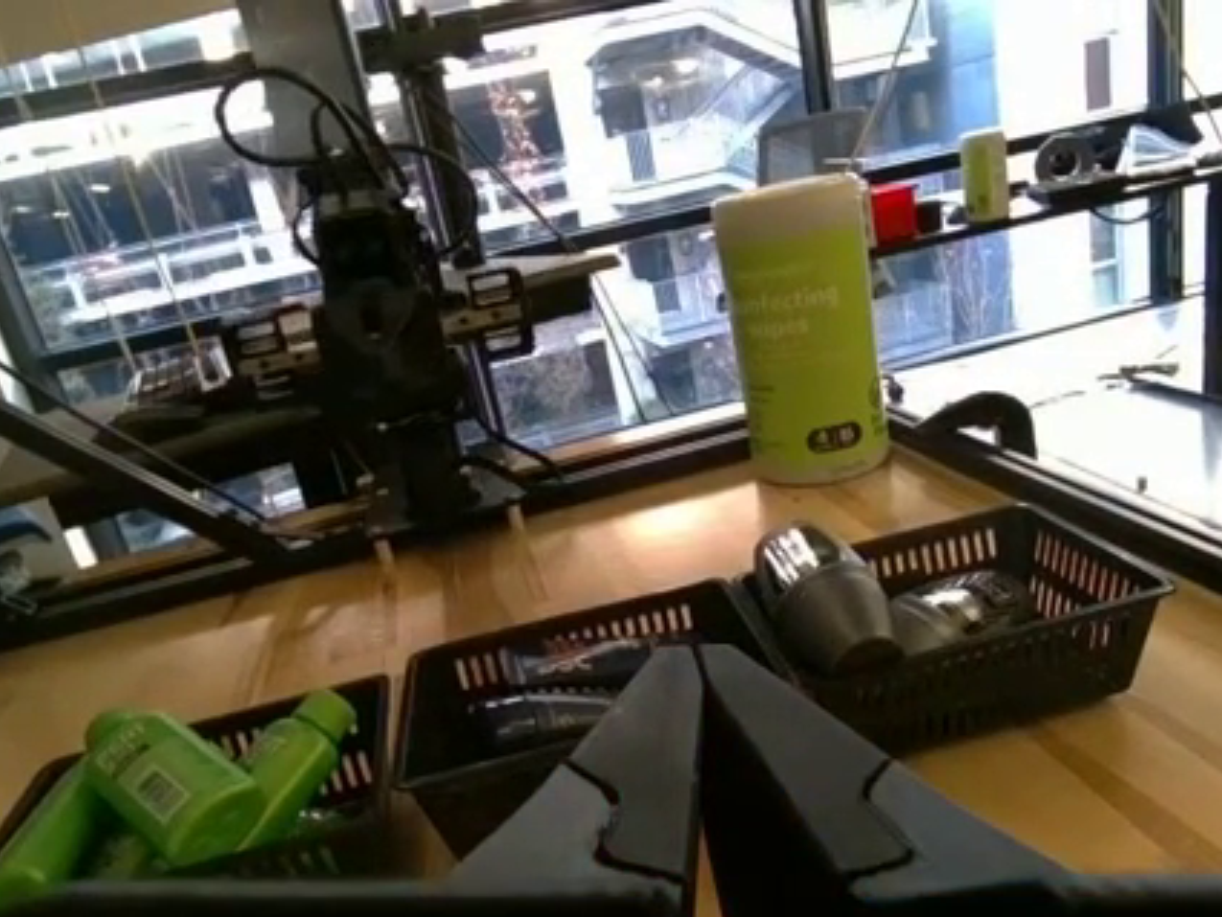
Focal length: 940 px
> Hey, which is nearer the camera, the pale-green wipes canister or the black tray at (343, 852)? Tell me briefly.
The black tray is nearer the lens.
> I'd like to know the width of the pale-green wipes canister. Tell me briefly.
Maybe 9.6 cm.
> In the real world, how long is the pale-green wipes canister? Tell me briefly.
21.0 cm, roughly.
